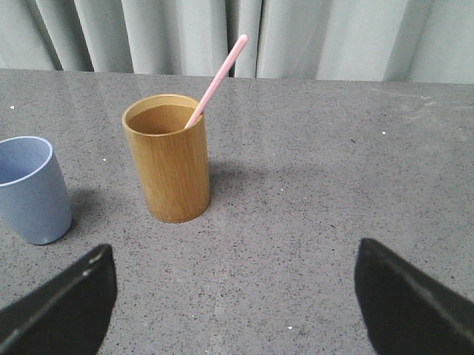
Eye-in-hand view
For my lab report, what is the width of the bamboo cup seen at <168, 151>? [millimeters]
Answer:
The estimated width of the bamboo cup seen at <168, 151> is 76 millimeters.
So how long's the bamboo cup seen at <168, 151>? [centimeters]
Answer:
The estimate for the length of the bamboo cup seen at <168, 151> is 14.6 centimeters.
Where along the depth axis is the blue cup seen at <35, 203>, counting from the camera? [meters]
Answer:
The distance from the camera to the blue cup seen at <35, 203> is 0.361 meters.
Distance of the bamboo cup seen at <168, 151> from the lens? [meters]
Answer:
From where the picture was taken, the bamboo cup seen at <168, 151> is about 0.354 meters away.
